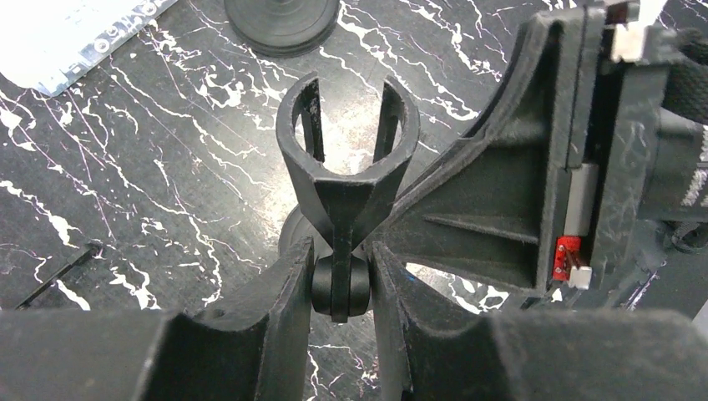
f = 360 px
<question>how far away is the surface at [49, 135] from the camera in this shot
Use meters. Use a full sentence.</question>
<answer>From where the picture was taken, the surface at [49, 135] is about 0.324 m away.</answer>
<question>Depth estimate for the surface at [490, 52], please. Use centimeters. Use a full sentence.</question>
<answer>Looking through the camera, the surface at [490, 52] is about 35.9 cm away.</answer>
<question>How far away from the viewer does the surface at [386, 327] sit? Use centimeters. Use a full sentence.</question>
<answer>Looking through the camera, the surface at [386, 327] is about 8.6 cm away.</answer>
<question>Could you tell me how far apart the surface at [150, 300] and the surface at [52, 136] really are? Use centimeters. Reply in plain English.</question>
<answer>Straight-line distance, the surface at [150, 300] to the surface at [52, 136]: 17.4 cm.</answer>
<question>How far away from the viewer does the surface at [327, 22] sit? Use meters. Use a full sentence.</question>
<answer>The surface at [327, 22] is at a depth of 0.339 m.</answer>
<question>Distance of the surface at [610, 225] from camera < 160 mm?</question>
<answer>yes</answer>
